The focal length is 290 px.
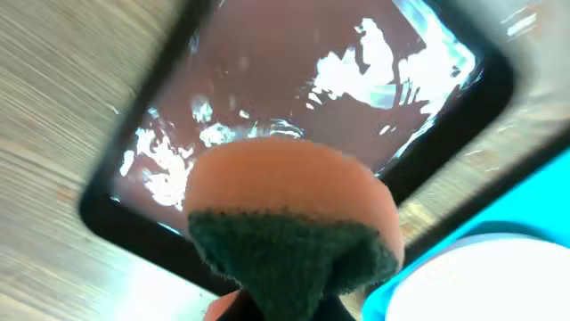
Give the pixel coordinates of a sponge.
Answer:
(289, 214)

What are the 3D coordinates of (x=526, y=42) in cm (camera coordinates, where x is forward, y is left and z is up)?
(19.0, -16.0, 7.9)

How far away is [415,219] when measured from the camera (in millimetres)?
256

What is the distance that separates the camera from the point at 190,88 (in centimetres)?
20.1

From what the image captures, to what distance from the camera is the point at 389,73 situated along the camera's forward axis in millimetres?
195

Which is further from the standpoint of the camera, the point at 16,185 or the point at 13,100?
the point at 16,185

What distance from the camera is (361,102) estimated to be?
0.205 m

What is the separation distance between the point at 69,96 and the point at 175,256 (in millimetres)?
147

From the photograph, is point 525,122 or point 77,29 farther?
point 525,122

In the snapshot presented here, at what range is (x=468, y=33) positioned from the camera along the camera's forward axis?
18.3 centimetres

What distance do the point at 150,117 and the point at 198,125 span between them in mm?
35

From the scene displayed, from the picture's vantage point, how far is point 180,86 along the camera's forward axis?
200 millimetres

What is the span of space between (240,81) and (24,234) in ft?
0.837

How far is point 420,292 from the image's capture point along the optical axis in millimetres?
269

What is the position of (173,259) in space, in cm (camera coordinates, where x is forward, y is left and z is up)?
(24.1, 9.5, -8.2)

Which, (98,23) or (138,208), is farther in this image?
(138,208)

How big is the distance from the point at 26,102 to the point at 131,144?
79mm

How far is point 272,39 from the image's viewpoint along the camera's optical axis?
18.6cm
